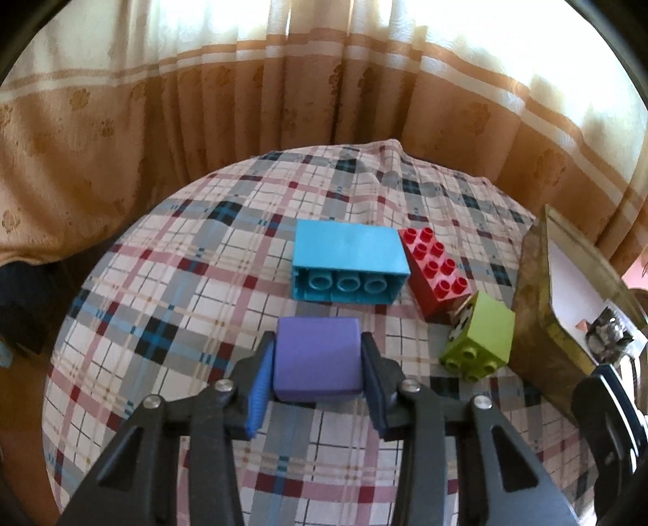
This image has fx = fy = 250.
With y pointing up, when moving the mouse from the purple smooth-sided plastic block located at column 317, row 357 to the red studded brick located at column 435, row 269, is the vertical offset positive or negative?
positive

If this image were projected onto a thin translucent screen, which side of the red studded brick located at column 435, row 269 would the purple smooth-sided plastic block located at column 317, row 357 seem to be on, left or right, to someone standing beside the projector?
left

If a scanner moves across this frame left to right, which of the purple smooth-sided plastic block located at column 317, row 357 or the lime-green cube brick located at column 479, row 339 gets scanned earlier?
the purple smooth-sided plastic block

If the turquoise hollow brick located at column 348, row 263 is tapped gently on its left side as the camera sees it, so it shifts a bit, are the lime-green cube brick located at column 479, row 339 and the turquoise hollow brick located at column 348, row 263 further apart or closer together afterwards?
closer together

